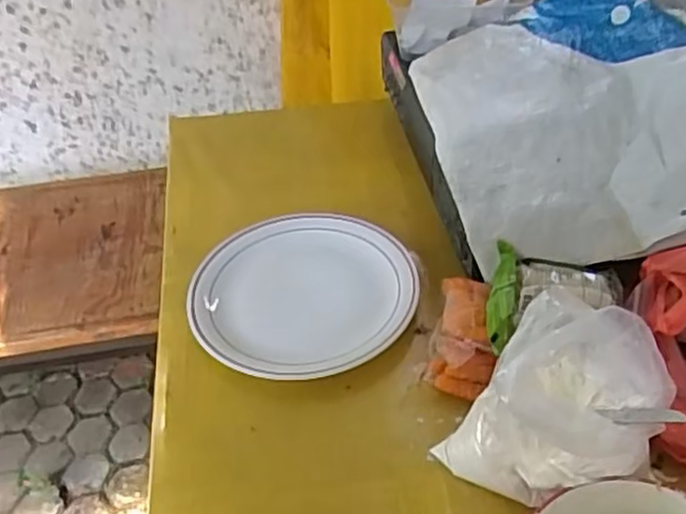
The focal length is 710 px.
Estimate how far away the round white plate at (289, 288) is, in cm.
71.5
